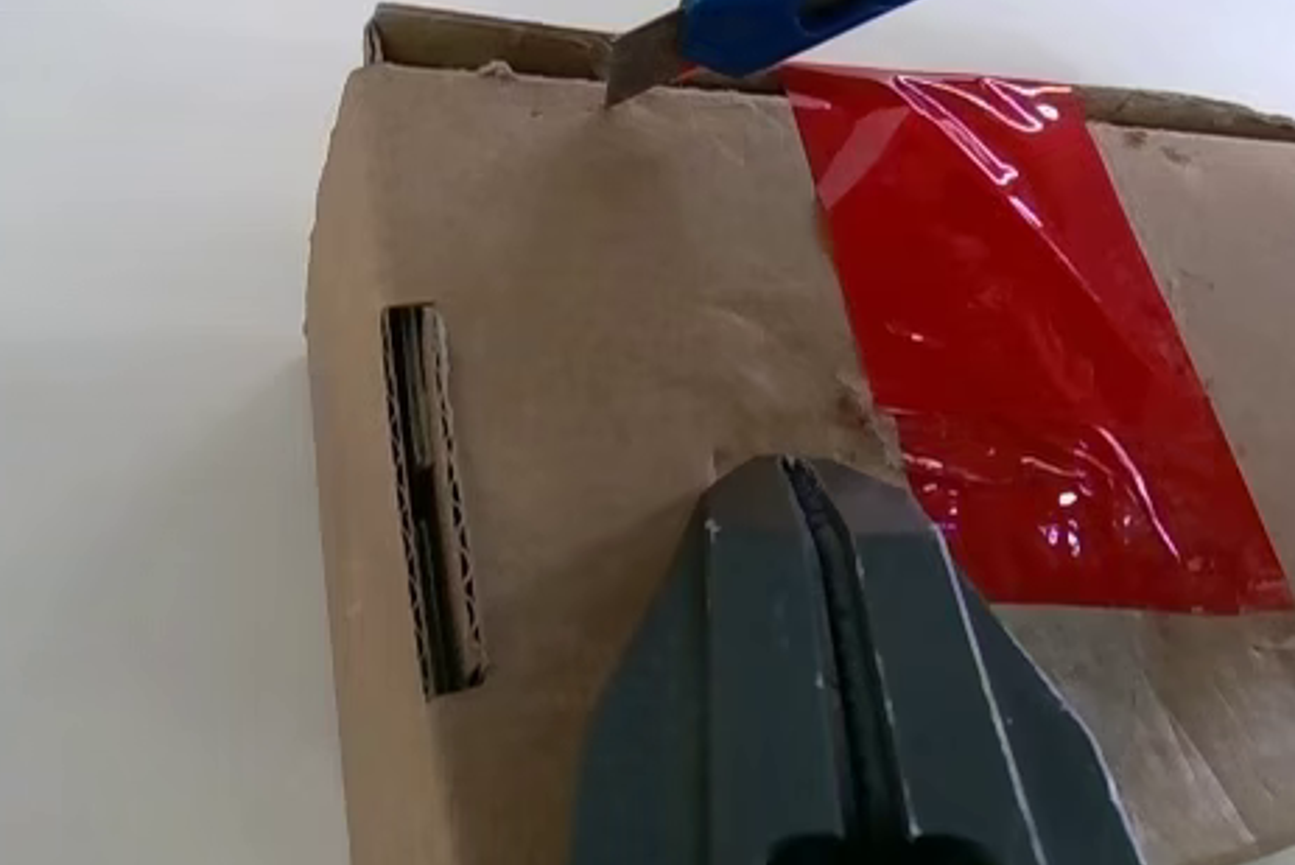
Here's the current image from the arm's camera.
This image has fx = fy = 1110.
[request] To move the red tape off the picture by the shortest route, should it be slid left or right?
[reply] right
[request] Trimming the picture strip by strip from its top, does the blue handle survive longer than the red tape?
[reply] no
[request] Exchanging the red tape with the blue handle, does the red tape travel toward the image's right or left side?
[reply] left
